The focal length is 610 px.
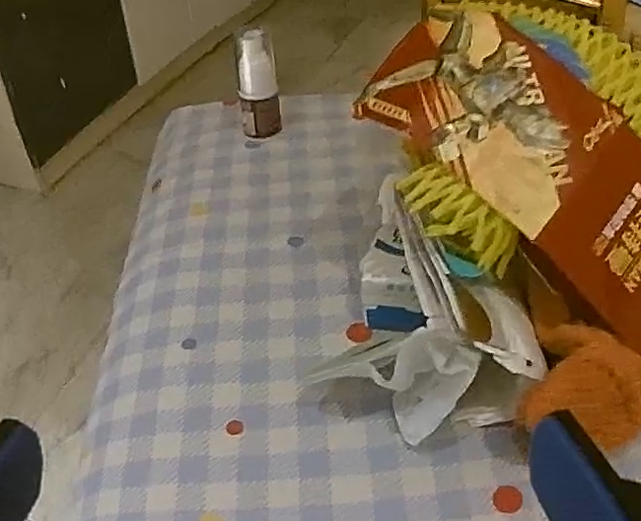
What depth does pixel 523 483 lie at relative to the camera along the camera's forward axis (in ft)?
0.888

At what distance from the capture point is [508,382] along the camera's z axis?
0.913 ft

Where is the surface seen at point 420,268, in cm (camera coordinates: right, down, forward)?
(4.7, 0.4, 28.2)

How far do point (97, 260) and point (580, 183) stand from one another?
36.58 inches

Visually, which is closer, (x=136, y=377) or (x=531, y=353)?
(x=531, y=353)

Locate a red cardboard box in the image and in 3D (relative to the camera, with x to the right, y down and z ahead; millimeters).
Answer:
(573, 177), at (113, -37, 254)

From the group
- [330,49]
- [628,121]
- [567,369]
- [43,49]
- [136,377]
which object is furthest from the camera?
[330,49]

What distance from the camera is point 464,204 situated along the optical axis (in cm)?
25.7

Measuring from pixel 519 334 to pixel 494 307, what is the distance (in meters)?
0.017

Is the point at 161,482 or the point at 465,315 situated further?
the point at 161,482

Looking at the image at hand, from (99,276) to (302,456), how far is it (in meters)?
0.807

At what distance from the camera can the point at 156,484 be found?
0.908ft

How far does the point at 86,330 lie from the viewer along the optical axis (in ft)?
2.984

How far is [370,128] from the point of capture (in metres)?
0.509

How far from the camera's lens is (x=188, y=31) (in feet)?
4.965

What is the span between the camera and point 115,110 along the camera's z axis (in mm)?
1326

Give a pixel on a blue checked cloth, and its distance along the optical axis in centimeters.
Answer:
[248,344], 34.2 centimeters

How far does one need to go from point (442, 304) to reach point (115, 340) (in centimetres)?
20.7

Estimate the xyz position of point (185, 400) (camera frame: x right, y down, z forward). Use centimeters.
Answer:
(-7.2, 7.5, 31.4)

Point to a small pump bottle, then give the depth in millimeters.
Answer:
(257,88), 472 millimeters
